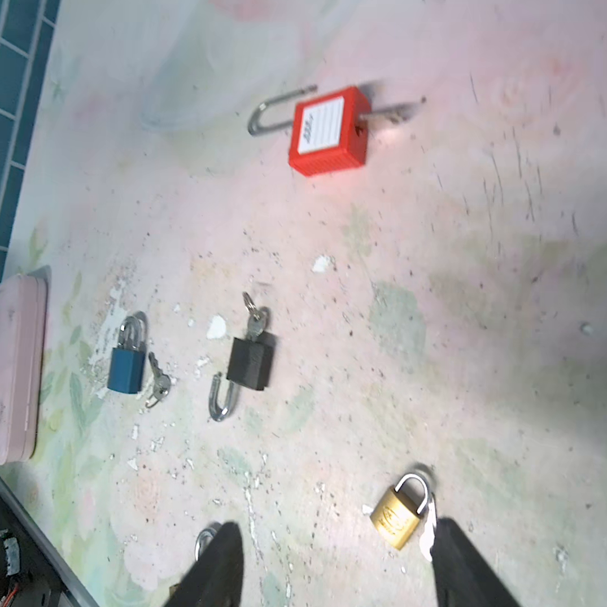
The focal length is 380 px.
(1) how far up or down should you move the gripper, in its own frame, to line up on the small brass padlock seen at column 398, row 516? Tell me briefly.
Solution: It's 7.7 centimetres down in the gripper's frame.
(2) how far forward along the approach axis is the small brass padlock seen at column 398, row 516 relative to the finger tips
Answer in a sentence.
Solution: The approach depth from the fingertips to the small brass padlock seen at column 398, row 516 is about 6.6 centimetres.
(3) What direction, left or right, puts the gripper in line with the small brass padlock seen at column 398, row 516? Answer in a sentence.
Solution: With respect to the fingers, the small brass padlock seen at column 398, row 516 is located on the right.
